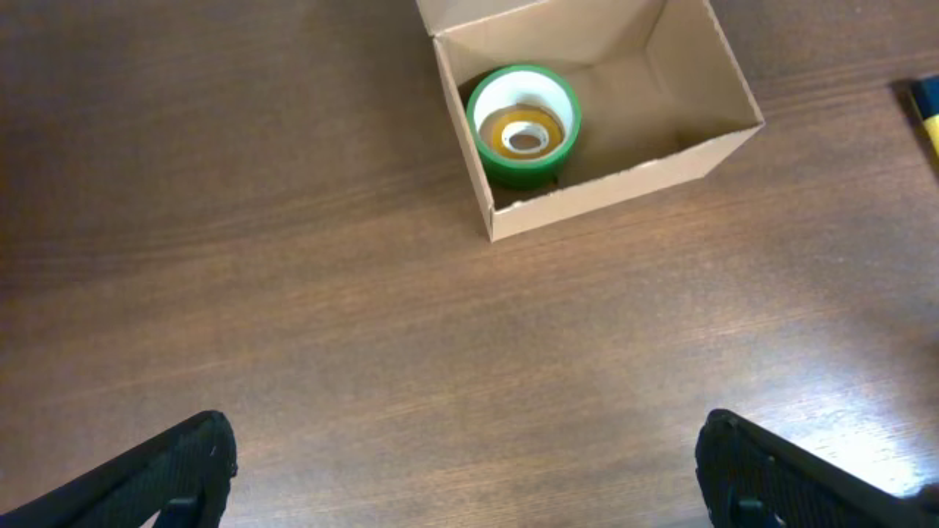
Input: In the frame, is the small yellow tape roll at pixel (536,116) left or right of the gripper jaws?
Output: Right
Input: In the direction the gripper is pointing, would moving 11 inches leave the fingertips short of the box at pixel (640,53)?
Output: Yes
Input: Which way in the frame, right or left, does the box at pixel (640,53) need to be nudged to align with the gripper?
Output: Left
